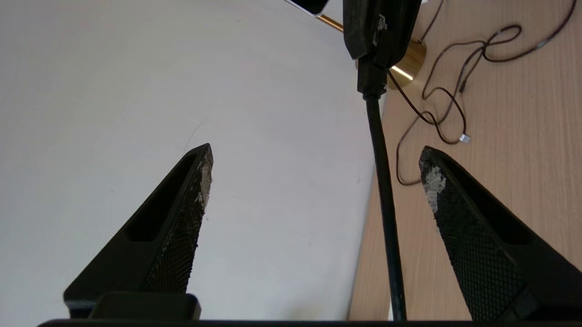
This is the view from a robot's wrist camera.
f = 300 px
Judging by eye, the spot at pixel (18, 219) is 40.8 cm from the camera.
Along the camera's viewing axis, the spot at pixel (345, 194) is 61.4 cm out.
The distance from the camera to the spot at pixel (32, 104) is 44.8 cm.
The estimated depth of the spot at pixel (458, 150) from the camera is 47.2 cm.
In this image, the depth of the spot at pixel (472, 59) is roughly 51.5 cm.
Relative to the camera, the spot at pixel (286, 61) sits at a depth of 63.8 cm.
The camera's distance to the spot at pixel (195, 94) comes out to 54.5 cm.
